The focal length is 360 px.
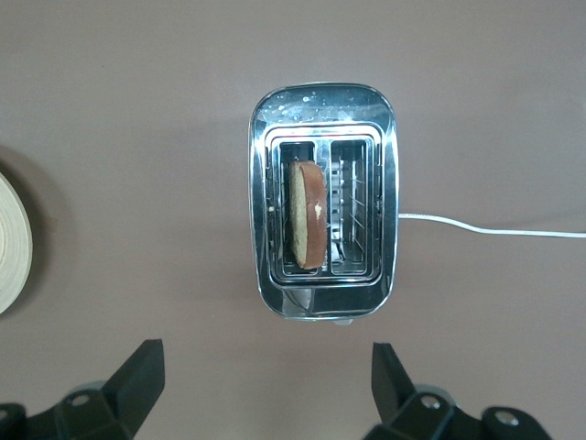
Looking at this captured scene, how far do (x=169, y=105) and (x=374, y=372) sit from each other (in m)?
0.506

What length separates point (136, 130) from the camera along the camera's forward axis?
540 millimetres

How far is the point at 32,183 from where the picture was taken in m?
0.558

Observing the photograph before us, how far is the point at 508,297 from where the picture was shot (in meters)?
0.568

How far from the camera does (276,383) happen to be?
0.602 meters

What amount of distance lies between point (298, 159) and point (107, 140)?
34.5 centimetres

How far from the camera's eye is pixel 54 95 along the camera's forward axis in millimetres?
534

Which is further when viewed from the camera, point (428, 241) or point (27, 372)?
point (27, 372)

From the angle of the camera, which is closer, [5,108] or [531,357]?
[5,108]

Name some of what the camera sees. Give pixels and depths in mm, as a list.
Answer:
- bread (309, 215): 319 mm
- toaster (325, 299): 385 mm

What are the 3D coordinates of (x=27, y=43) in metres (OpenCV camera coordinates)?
(-0.398, -0.265, 0.523)

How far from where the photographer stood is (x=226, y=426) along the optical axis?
61.8cm

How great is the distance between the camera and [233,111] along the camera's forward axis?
532mm

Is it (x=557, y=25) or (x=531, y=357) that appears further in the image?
(x=531, y=357)

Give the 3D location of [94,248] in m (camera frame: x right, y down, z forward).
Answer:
(-0.326, 0.044, 0.572)

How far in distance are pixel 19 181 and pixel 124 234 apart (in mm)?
183

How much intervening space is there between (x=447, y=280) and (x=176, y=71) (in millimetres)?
530

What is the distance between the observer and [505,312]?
572 millimetres
